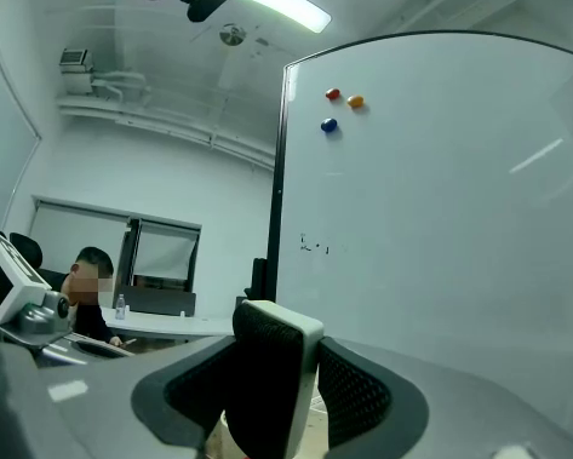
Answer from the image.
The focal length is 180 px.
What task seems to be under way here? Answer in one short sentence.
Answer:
The gripper seems to be holding or moving a black and white object.
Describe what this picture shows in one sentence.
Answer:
A black gripper holds a black and white object over a grey surface, with a large whiteboard on the right and a person sitting near a table in the background on the left.
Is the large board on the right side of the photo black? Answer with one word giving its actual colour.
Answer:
White
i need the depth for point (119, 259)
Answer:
157.8 cm
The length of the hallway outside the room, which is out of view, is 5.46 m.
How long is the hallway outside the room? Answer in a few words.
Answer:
5.46 m
